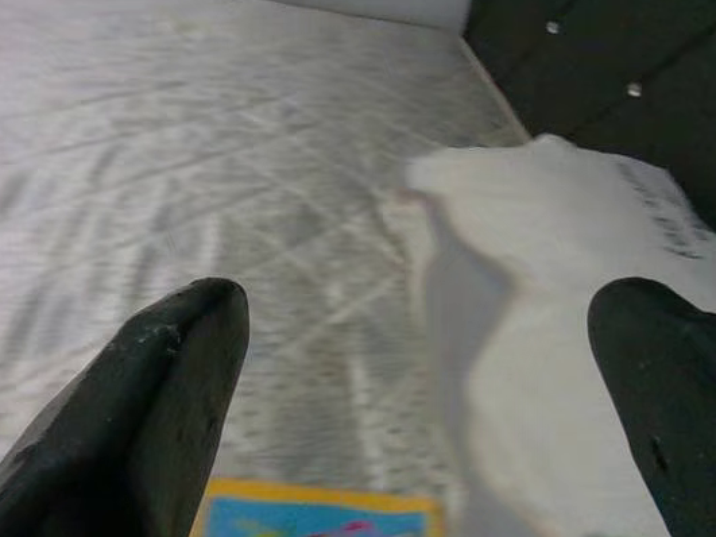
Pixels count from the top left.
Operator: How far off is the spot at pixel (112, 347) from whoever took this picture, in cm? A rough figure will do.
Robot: 7 centimetres
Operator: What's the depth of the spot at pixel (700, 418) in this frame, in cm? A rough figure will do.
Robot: 7 centimetres
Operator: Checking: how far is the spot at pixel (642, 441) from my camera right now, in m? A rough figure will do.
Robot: 0.08 metres
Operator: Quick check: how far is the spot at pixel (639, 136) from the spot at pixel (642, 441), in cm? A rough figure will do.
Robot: 69 centimetres
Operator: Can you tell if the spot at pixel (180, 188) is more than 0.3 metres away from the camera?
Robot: Yes
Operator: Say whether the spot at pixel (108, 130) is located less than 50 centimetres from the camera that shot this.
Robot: No
